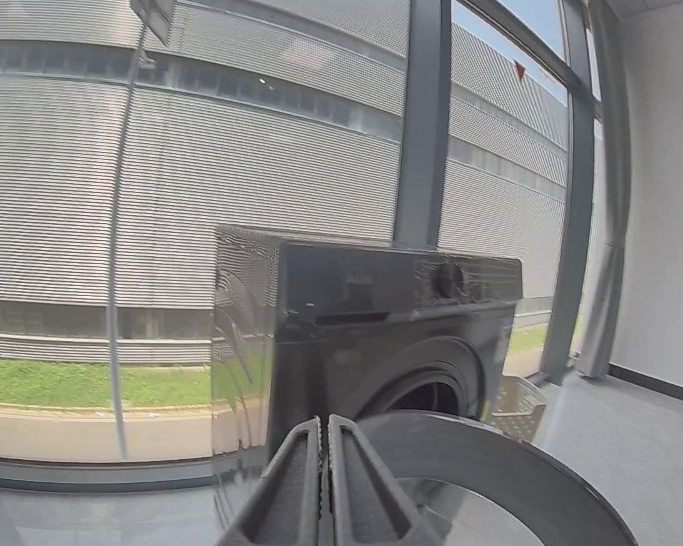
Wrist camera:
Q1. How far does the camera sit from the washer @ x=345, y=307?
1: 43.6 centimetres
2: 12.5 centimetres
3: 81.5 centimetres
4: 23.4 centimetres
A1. 1

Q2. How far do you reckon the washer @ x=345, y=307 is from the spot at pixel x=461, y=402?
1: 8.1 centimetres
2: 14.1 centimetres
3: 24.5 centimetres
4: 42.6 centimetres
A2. 4

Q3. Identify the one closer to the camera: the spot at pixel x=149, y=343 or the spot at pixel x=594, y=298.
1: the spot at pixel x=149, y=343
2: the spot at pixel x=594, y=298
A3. 1

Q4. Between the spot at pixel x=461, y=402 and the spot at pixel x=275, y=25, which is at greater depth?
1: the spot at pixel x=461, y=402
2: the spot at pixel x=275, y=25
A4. 2

